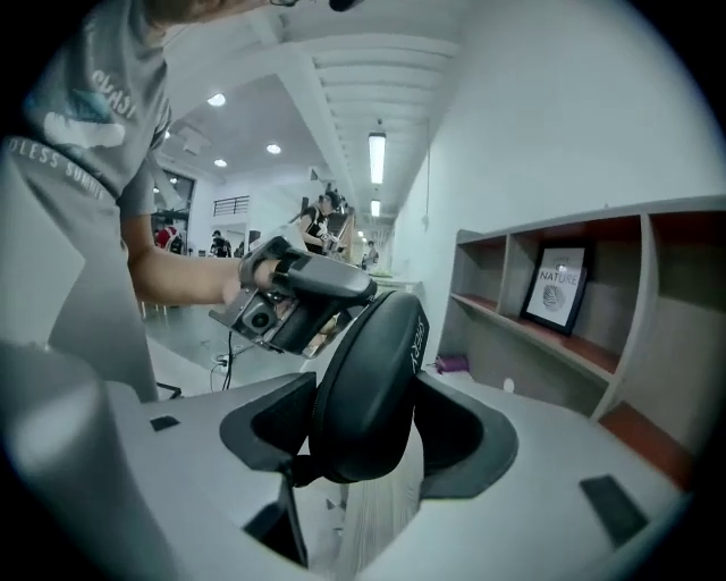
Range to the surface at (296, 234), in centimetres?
Approximately 20.8 cm.
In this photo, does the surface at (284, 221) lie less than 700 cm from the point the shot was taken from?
yes
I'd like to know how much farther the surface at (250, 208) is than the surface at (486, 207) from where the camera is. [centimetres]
Estimated 191.7 cm.
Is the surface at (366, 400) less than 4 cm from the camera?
no
